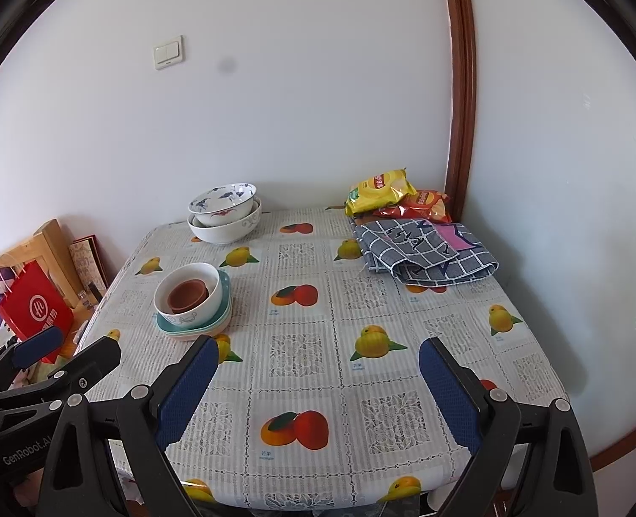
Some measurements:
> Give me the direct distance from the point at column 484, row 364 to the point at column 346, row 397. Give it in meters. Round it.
0.21m
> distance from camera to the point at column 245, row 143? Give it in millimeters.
640mm
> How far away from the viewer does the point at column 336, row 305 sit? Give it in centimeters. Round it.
43cm
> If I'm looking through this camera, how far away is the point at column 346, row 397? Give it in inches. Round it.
12in
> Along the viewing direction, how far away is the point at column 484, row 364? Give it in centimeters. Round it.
31cm
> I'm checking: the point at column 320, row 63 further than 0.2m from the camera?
Yep
